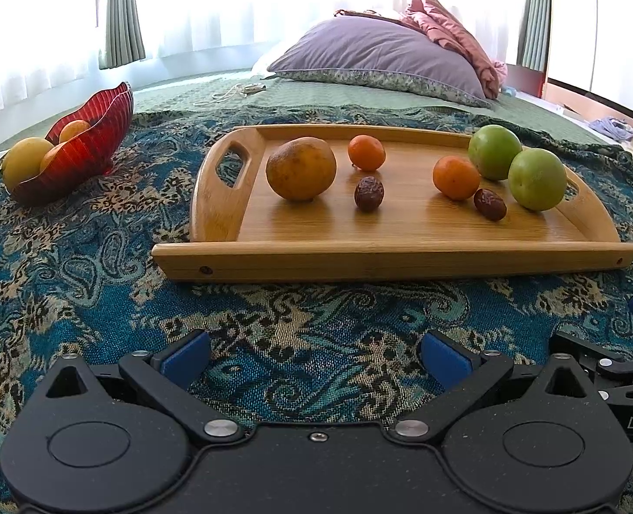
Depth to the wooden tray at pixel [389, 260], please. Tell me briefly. The range from the camera to the wooden tray at pixel [389, 260] is 0.170m.
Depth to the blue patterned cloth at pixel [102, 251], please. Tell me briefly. The range from the camera to the blue patterned cloth at pixel [102, 251] is 0.206m.
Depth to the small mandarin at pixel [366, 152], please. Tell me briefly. The range from the camera to the small mandarin at pixel [366, 152] is 0.274m.
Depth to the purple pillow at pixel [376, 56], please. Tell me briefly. The range from the camera to the purple pillow at pixel [376, 56] is 0.795m.
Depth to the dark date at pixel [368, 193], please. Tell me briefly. The range from the camera to the dark date at pixel [368, 193] is 0.222m.
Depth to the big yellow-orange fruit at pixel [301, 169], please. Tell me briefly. The range from the camera to the big yellow-orange fruit at pixel [301, 169] is 0.213m.
